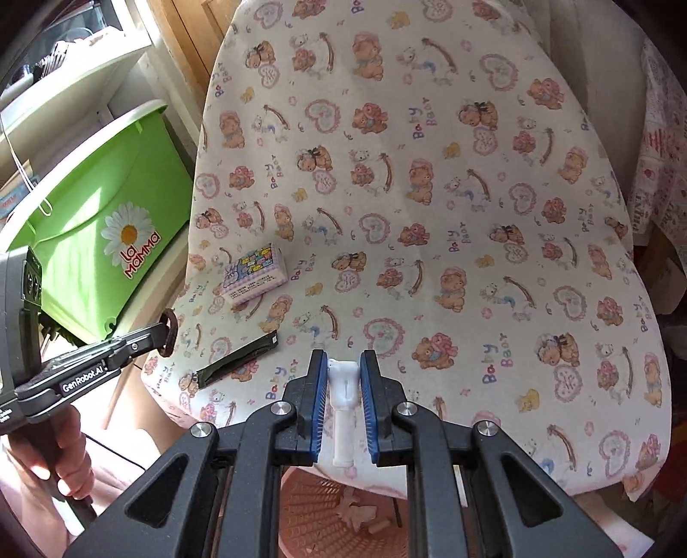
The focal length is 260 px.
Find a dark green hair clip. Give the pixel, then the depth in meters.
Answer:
[237, 359], 0.227 meters

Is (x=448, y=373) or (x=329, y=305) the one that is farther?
(x=329, y=305)

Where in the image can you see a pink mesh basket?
[310, 506]

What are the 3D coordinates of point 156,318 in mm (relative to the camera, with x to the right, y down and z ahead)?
(-319, 50, 367)

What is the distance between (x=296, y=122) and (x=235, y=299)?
0.654 ft

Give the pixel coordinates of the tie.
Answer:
(171,333)

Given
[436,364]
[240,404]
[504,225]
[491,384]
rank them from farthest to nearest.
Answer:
1. [504,225]
2. [240,404]
3. [436,364]
4. [491,384]

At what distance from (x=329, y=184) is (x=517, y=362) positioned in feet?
0.789

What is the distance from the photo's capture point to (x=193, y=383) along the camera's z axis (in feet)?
0.764

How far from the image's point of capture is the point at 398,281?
23.8cm

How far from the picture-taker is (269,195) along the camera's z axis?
295 millimetres

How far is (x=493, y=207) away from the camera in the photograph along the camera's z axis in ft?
0.766

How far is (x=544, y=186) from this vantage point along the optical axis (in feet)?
0.651

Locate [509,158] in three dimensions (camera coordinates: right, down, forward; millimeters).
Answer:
(160, -126, 193)

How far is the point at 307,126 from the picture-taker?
0.221m

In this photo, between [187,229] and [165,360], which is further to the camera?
[187,229]

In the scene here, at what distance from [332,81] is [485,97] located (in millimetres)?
137

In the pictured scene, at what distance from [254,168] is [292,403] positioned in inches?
11.04

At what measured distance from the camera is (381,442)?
0.209 ft

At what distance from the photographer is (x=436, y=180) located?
233 mm
